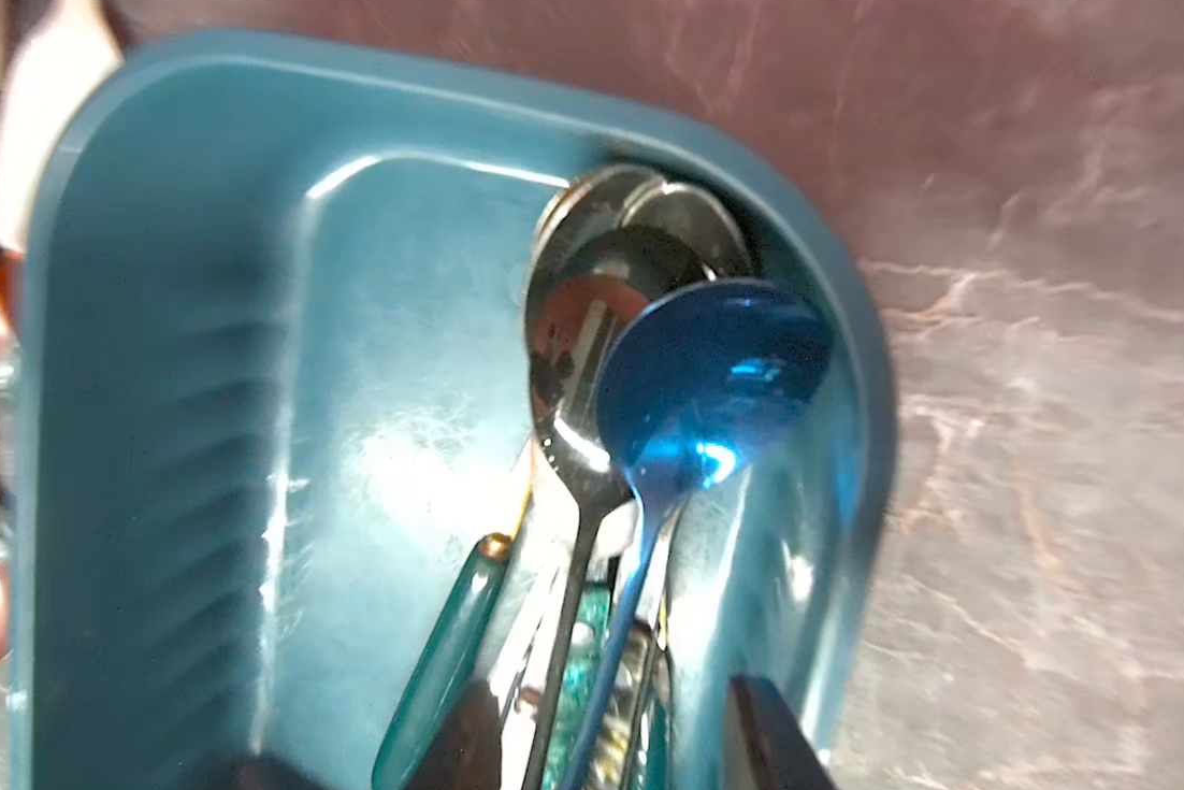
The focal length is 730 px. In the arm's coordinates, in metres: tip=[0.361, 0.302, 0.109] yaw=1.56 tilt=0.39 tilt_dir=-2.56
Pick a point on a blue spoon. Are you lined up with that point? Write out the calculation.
Blue spoon: pixel (710, 363)
Where the gripper would land: (675, 544)
Error right in the picture ≈ 0.009 m
Error up in the picture ≈ 0.039 m
Picture right, in the arm's axes = (cos(yaw), sin(yaw)) = (cos(1.56), sin(1.56)) = (0.011, 1.000)
Picture up, in the arm's axes = (-sin(yaw), cos(yaw)) = (-1.000, 0.011)
Move = error right × picture right + error up × picture up = 0.009 × (0.011, 1.000) + 0.039 × (-1.000, 0.011) = (-0.039, 0.009) m
Goal = tip + move = (0.361, 0.302) + (-0.039, 0.009) = (0.322, 0.311) m
Distance to move = √((-0.039)² + 0.009²) = 0.040 m
Lined up (within 0.02 m)? 0.040 ≥ 0.02, so no
